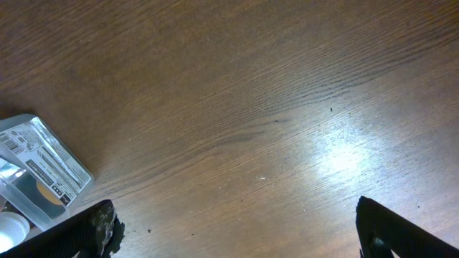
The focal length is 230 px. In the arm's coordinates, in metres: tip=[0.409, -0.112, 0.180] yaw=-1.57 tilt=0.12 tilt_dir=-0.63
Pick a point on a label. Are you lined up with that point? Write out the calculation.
Label: pixel (34, 147)
Where the gripper would land: (216, 105)
Offset right in the image ≈ -0.183 m
Offset up in the image ≈ -0.030 m
Image right, in the arm's axes = (cos(yaw), sin(yaw)) = (cos(-1.57), sin(-1.57)) = (0.001, -1.000)
Image up, in the arm's axes = (-sin(yaw), cos(yaw)) = (1.000, 0.001)
Move = offset right · image right + offset up · image up = -0.183 · (0.001, -1.000) + (-0.030) · (1.000, 0.001) = (-0.030, 0.183) m
Target = tip + move = (0.409, -0.112) + (-0.030, 0.183) = (0.379, 0.071) m
Length of the move = √((-0.030)² + 0.183²) = 0.185 m
Lined up (within 0.02 m)? 0.185 ≥ 0.02, so no
